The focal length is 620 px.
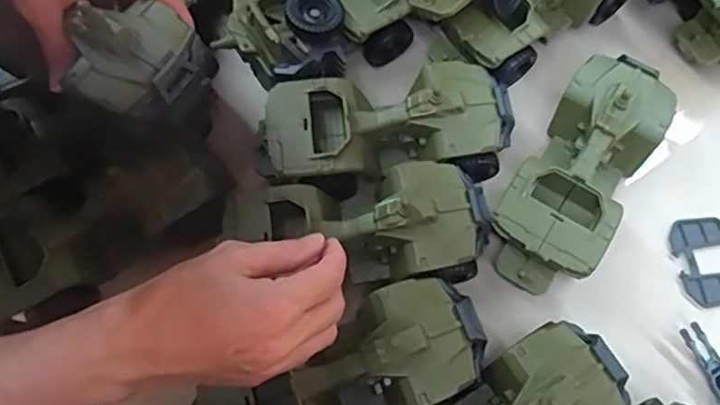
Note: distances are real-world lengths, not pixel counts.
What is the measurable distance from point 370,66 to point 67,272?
0.298 metres

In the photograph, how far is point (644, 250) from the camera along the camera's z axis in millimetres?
474

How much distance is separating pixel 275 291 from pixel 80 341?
0.092 meters

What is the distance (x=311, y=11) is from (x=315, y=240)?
0.202 m

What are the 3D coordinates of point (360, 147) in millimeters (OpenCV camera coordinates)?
(2, -41, 464)

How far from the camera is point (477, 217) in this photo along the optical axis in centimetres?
43.1

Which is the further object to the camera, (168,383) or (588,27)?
(588,27)

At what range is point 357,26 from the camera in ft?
1.596

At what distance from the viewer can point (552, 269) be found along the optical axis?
44.6cm

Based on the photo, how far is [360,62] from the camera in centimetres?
56.7

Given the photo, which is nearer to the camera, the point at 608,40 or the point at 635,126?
the point at 635,126

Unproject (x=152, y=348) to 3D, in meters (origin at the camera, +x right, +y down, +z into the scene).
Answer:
(-0.099, 0.070, 0.311)

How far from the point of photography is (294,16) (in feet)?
1.543

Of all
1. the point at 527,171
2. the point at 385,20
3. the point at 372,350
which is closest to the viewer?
the point at 372,350

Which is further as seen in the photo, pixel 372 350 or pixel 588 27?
pixel 588 27

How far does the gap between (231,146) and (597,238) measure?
29.7 centimetres

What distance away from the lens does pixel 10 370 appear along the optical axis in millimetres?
302

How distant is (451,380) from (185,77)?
0.832 ft

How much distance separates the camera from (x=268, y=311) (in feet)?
1.028

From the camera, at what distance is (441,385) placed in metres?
0.391

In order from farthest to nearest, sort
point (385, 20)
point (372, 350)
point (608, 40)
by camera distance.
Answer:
point (608, 40), point (385, 20), point (372, 350)

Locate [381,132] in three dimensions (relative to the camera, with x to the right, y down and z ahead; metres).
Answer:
(0.018, -0.054, 0.472)

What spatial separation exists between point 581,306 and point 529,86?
0.637 ft
